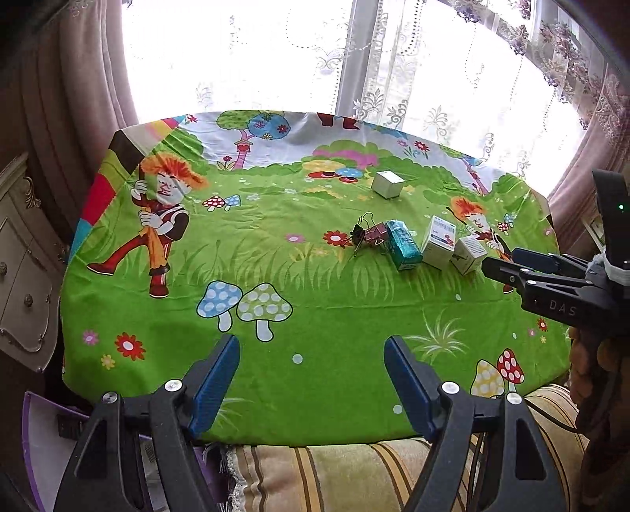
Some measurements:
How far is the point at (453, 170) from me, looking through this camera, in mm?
Roughly 513 millimetres.

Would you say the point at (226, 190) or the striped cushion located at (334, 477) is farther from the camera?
Looks like the point at (226, 190).

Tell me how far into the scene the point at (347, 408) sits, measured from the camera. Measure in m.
It's about 0.198 metres away.

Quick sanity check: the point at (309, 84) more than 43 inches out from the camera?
No.

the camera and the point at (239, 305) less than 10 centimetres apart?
No.

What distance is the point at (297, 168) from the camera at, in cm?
Roughly 44.5 centimetres from the viewpoint.

